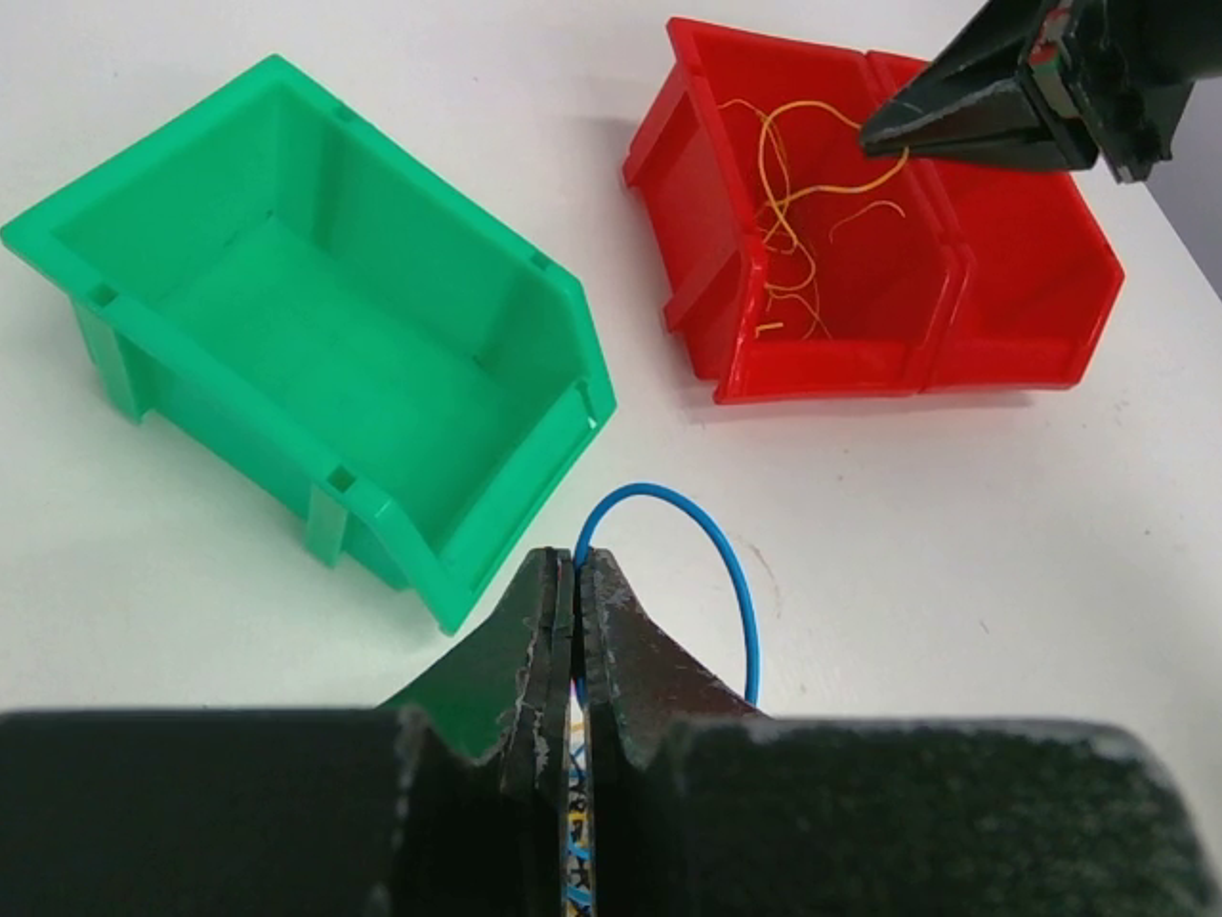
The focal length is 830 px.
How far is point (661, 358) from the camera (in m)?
0.41
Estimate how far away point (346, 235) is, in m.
0.34
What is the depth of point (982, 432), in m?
0.47
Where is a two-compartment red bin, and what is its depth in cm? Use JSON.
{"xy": [961, 297], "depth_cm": 39.9}
